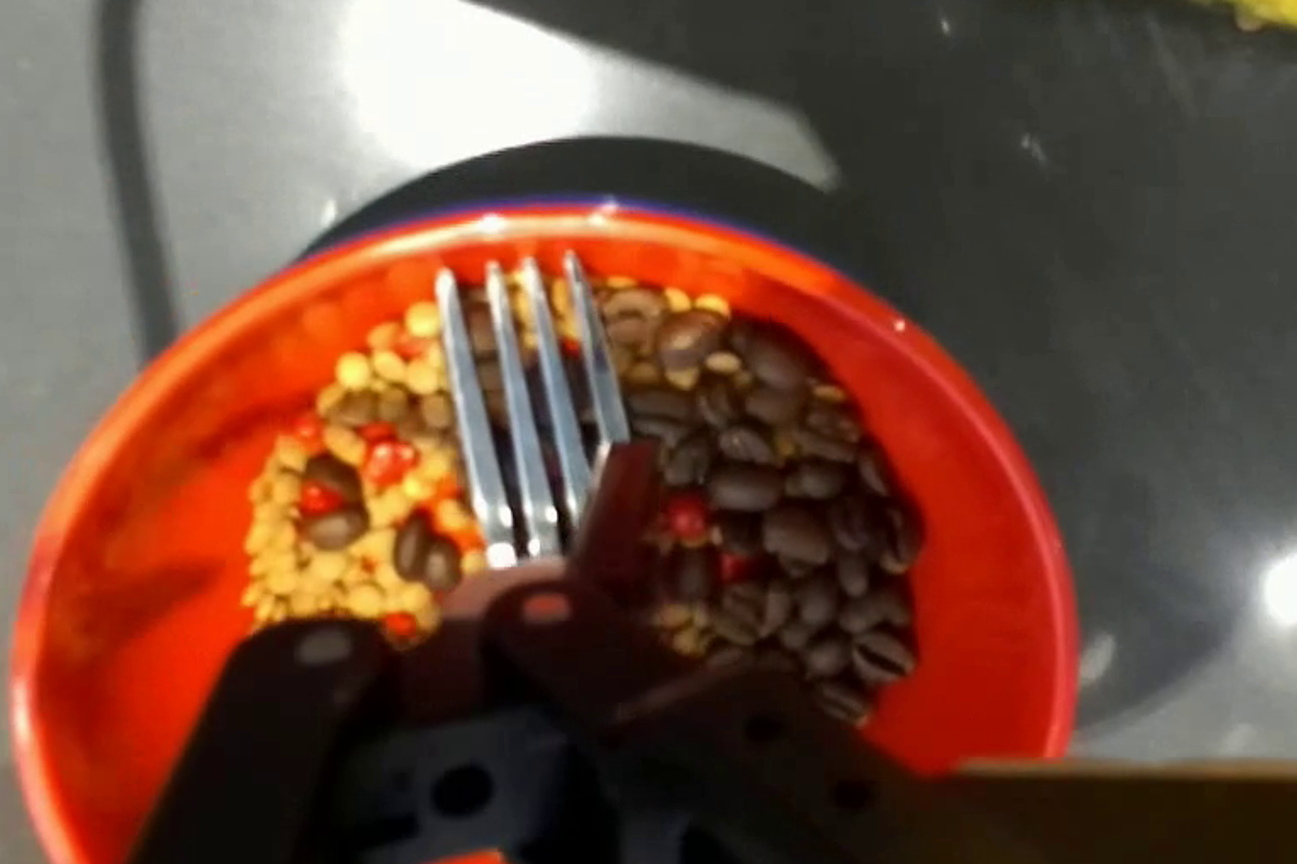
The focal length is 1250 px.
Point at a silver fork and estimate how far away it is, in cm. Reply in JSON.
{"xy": [532, 513], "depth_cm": 19.3}
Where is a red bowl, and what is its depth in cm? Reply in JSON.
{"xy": [131, 620], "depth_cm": 17.6}
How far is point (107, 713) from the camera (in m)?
0.174
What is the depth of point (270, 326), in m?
0.157
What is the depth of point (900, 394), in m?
0.183
